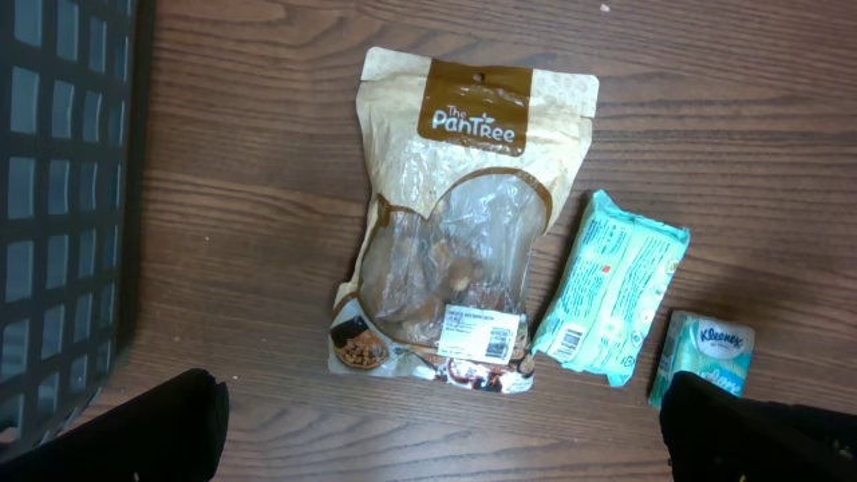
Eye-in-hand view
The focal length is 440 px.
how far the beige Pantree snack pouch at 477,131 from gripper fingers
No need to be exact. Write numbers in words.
Two hundred fourteen millimetres.
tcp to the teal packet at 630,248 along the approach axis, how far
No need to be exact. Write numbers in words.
One hundred ninety millimetres.
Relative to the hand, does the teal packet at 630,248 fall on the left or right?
Right.
